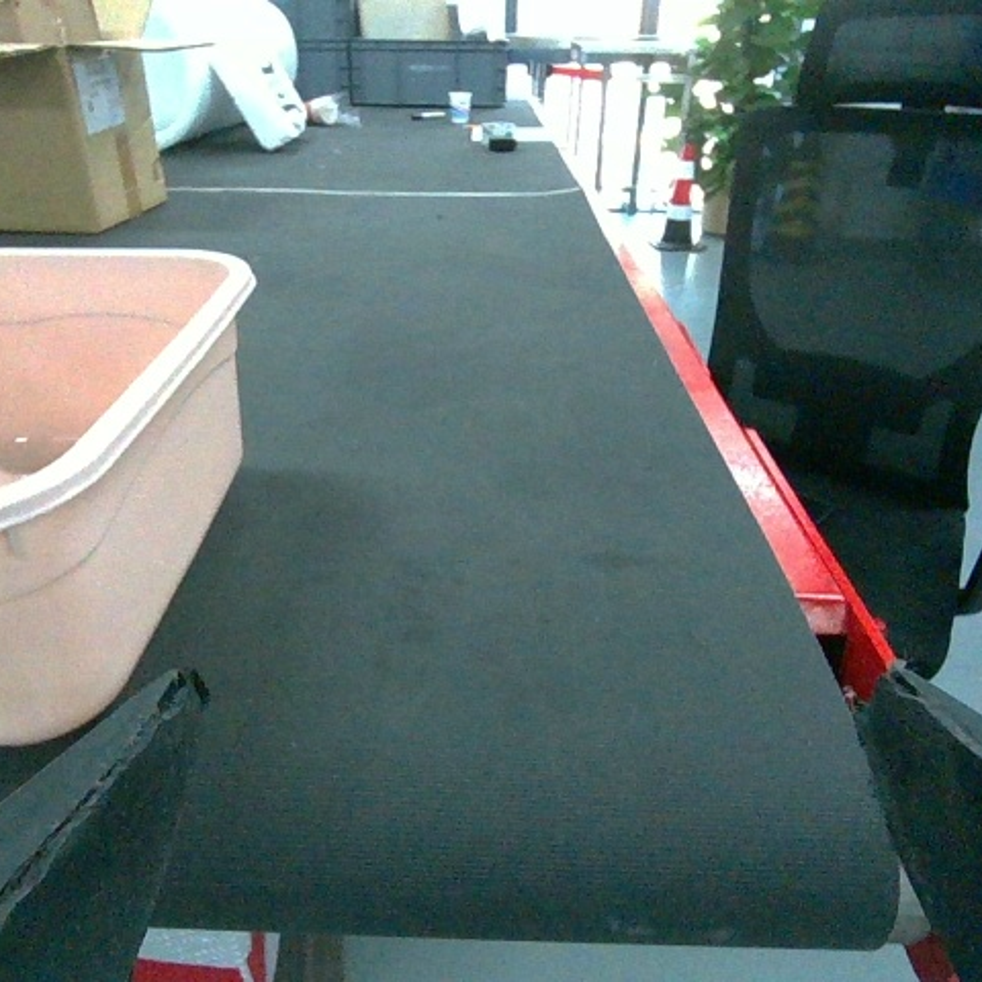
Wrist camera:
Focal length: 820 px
I need to line up with the box at column 9, row 592. How far sideways, in inches? Answer: Left by 7.0in
Is the box at column 9, row 592 still farther away than 3in along the line the tool tip is pointing? Answer: Yep
